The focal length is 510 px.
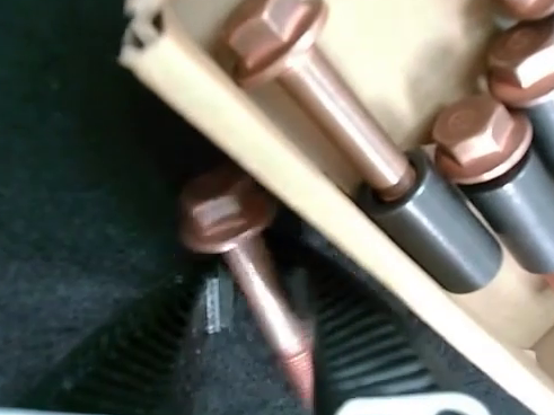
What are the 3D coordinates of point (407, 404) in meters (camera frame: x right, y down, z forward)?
(0.020, 0.030, 0.078)

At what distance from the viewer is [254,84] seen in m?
0.091

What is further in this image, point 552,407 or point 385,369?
point 552,407

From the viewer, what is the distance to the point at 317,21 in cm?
8.6

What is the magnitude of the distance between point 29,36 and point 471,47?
89 mm

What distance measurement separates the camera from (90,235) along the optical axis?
10.7 centimetres

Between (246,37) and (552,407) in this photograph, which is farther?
(552,407)

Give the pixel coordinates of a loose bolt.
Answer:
[225,212]

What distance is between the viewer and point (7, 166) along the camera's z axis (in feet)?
0.326

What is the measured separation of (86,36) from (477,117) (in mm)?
78

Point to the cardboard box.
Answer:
[199,87]

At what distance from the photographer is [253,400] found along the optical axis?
155mm

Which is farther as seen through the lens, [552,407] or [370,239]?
[552,407]

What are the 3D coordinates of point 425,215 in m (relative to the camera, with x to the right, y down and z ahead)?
(0.031, 0.002, 0.106)

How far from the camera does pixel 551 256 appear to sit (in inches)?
4.96

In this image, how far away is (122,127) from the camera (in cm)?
10.1

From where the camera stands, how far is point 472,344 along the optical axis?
109mm

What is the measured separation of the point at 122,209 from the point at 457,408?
7.3cm
